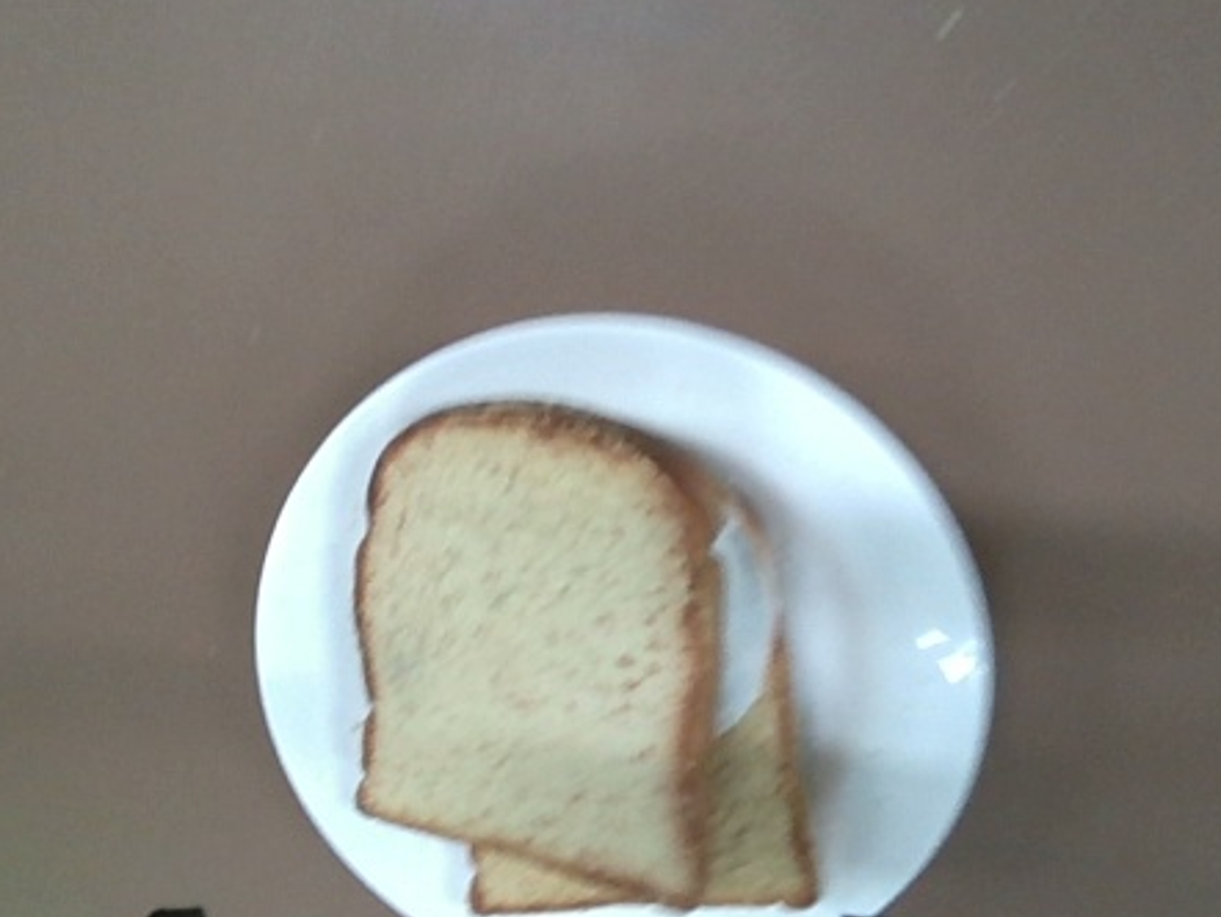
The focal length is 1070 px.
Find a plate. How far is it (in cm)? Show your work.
Position in the image: (888, 625)
Edges: (258, 654), (990, 654)
Span in pixels = 990 - 258 = 732 px
Actual span: about 23.1 cm
Distance from the camera = focal length * actual span / span in pixels = 1070 * 23.1 / 732 = 33.8 cm
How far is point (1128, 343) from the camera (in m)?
0.306
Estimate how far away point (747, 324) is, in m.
0.322
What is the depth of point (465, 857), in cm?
36.5
